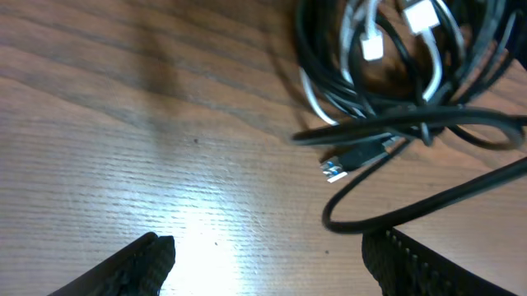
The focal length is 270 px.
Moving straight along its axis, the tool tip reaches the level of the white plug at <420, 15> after 0.11 metres.
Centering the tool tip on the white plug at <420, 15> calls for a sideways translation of 0.09 metres to the right.
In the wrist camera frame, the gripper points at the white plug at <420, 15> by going up.
